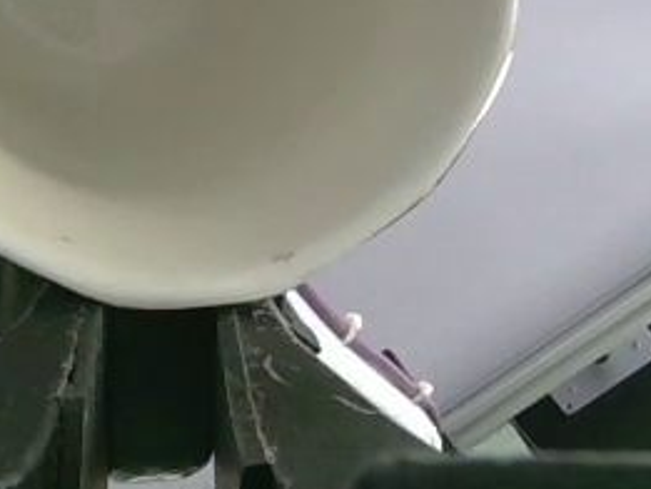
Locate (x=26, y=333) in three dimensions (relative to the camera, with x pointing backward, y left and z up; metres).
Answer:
(-0.105, 0.033, -0.010)

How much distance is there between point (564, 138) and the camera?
82.9 cm

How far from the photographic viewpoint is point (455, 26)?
0.123 metres

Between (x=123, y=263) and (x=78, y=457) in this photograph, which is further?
(x=123, y=263)

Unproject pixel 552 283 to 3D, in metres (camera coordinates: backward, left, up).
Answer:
(-0.871, -0.190, -0.031)

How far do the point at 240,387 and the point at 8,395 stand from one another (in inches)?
0.88

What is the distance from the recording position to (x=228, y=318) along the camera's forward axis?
0.116m

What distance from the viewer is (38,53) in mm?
135

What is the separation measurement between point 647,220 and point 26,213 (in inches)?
31.97

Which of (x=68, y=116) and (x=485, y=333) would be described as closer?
(x=68, y=116)

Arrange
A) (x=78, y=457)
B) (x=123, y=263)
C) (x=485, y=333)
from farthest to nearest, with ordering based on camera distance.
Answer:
(x=485, y=333)
(x=123, y=263)
(x=78, y=457)

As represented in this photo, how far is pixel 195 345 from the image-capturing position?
0.129 metres

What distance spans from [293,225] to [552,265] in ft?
2.511

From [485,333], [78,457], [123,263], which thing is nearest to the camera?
[78,457]

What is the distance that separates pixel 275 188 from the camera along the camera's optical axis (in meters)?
0.131

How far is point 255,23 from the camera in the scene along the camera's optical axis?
5.55 inches

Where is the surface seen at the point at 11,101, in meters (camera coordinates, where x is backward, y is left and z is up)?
(-0.131, 0.044, 0.020)

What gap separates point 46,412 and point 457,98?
0.065 m

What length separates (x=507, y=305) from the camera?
34.21 inches

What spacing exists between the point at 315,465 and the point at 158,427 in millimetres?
56

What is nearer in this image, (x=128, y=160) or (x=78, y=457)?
(x=78, y=457)

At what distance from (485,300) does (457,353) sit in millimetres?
52

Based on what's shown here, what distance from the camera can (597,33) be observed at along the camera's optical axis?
80.5 cm
